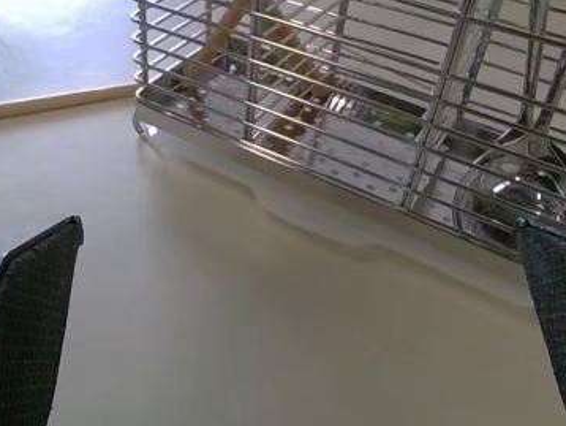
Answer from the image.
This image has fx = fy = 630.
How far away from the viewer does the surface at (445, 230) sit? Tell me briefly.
Depth: 0.255 m.
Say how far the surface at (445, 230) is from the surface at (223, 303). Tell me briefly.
Around 0.092 m.
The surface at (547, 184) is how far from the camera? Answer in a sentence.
The camera is 0.248 m from the surface at (547, 184).
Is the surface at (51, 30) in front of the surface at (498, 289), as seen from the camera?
no
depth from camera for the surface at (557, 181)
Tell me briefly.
Roughly 0.246 m from the viewpoint.
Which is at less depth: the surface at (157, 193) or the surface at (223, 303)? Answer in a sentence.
The surface at (223, 303) is closer.
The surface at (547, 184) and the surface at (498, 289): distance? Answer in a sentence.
It's about 0.046 m.
